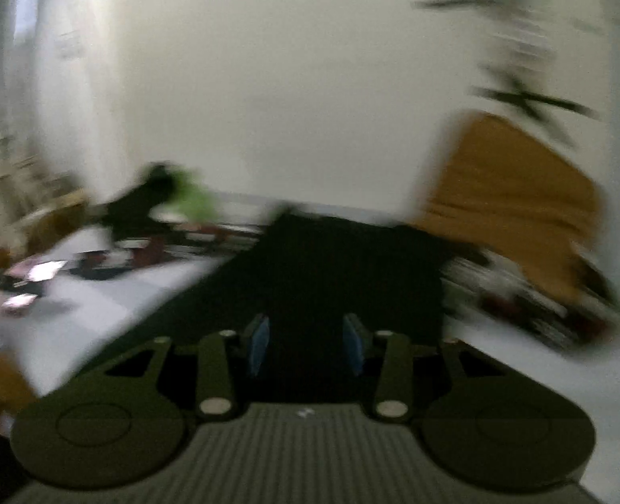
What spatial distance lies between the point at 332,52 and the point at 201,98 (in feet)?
1.023

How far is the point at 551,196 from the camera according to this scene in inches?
12.47

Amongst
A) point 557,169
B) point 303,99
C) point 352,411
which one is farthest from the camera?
point 303,99

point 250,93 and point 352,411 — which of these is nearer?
point 352,411

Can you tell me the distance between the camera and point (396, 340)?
92mm

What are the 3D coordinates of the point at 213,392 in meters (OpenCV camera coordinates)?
(-0.022, 0.032, 0.060)

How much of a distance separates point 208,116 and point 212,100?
38mm

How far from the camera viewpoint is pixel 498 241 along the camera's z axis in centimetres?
37.8

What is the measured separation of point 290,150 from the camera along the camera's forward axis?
53.3cm

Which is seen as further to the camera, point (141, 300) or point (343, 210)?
point (343, 210)

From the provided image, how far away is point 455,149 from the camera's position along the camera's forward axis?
392 millimetres

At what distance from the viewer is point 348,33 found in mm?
378

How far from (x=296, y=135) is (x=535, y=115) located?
415mm

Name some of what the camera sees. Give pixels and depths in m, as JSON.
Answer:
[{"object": "mustard pillow", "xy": [519, 201], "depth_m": 0.348}]

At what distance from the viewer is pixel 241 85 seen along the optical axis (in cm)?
50.2

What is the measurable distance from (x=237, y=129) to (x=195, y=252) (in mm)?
271

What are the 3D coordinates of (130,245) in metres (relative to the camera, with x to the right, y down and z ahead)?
(-0.283, -0.012, 0.407)

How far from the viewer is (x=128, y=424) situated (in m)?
0.043
